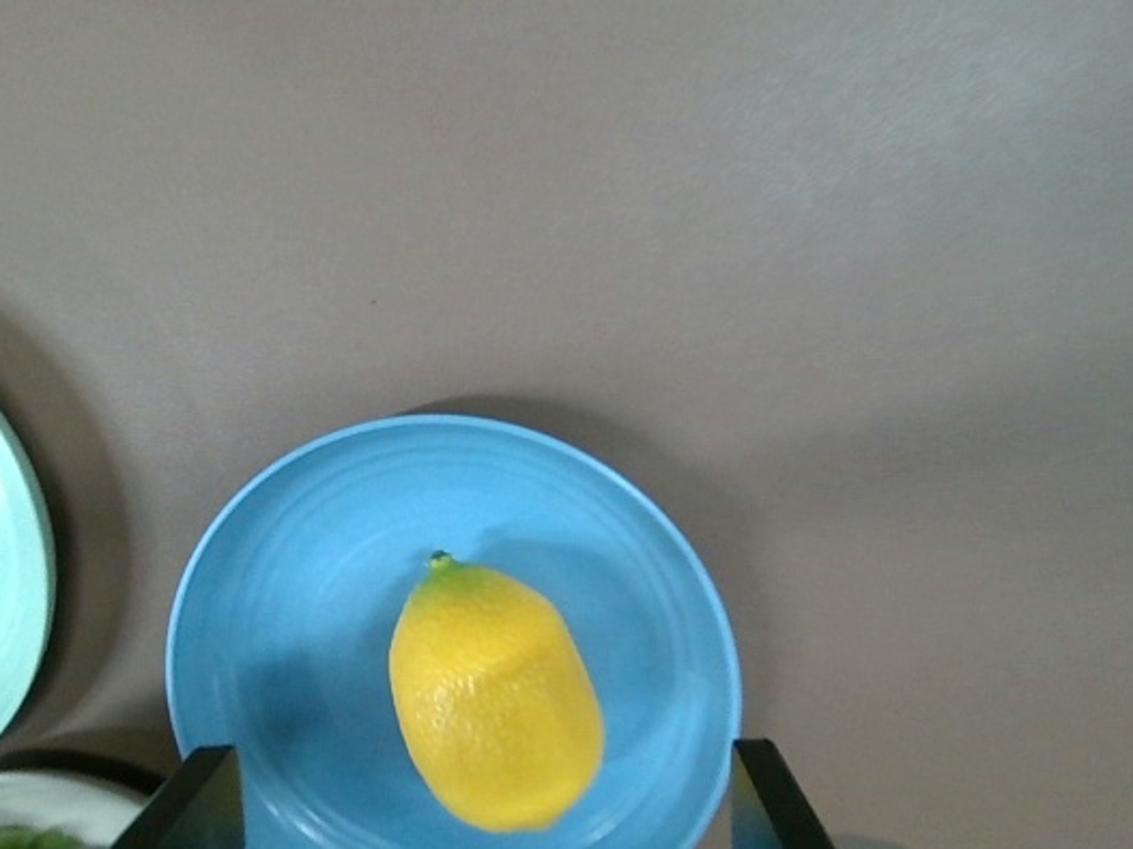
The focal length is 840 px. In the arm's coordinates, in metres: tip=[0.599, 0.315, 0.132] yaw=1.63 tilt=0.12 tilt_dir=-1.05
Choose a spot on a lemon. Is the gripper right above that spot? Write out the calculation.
Lemon: pixel (497, 706)
Going straight down, the gripper lands at: (534, 602)
Offset right in the picture ≈ -0.008 m
Offset up in the picture ≈ -0.022 m
Picture right, in the arm's axes = (cos(yaw), sin(yaw)) = (cos(1.63), sin(1.63)) = (-0.059, 0.998)
Picture up, in the arm's axes = (-sin(yaw), cos(yaw)) = (-0.998, -0.059)
Move = offset right × picture right + offset up × picture up = -0.008 × (-0.059, 0.998) + (-0.022) × (-0.998, -0.059) = (0.022, -0.007) m
Goal = tip + move = (0.599, 0.315) + (0.022, -0.007) = (0.621, 0.308) m
Length of the move = √(0.022² + (-0.007)²) = 0.023 m
Lined up (within 0.02 m)? 0.023 ≥ 0.02, so no
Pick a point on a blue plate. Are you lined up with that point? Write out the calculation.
Blue plate: pixel (302, 577)
Going straight down, the gripper lands at: (534, 602)
Offset right in the picture ≈ -0.082 m
Offset up in the picture ≈ -0.002 m
Picture right, in the arm's axes = (cos(yaw), sin(yaw)) = (cos(1.63), sin(1.63)) = (-0.059, 0.998)
Picture up, in the arm's axes = (-sin(yaw), cos(yaw)) = (-0.998, -0.059)
Move = offset right × picture right + offset up × picture up = -0.082 × (-0.059, 0.998) + (-0.002) × (-0.998, -0.059) = (0.007, -0.082) m
Goal = tip + move = (0.599, 0.315) + (0.007, -0.082) = (0.606, 0.233) m
Length of the move = √(0.007² + (-0.082)²) = 0.082 m
Lined up (within 0.02 m)? 0.082 ≥ 0.02, so no
